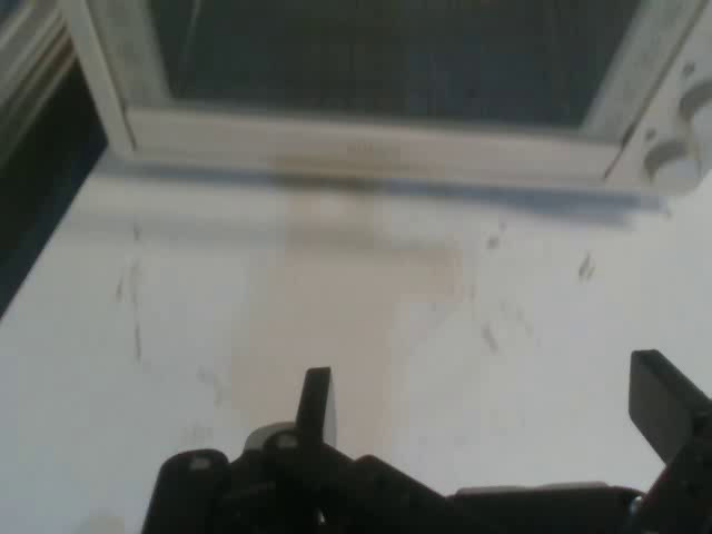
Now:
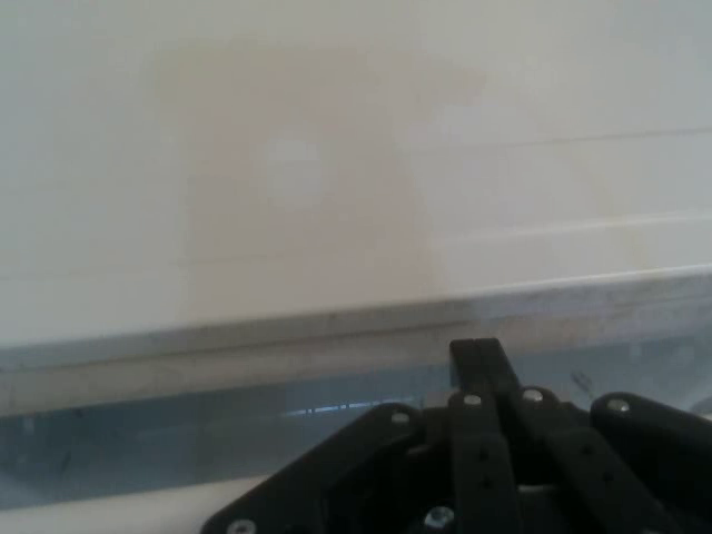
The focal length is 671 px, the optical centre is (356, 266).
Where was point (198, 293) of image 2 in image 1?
out of view
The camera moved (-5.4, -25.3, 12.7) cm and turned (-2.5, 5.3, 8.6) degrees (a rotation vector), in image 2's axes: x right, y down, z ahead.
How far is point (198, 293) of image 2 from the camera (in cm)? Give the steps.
Match in image 1: out of view, so can't triangulate
Estimated depth ~ 20.3 cm
